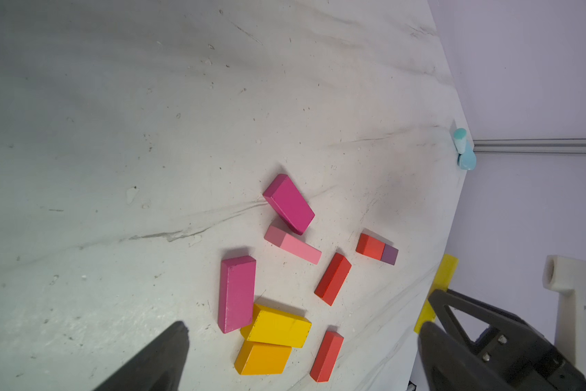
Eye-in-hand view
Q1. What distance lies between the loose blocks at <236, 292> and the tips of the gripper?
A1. 0.132 meters

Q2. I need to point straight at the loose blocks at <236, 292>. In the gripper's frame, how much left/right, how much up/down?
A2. left by 0.062 meters, down by 0.073 meters

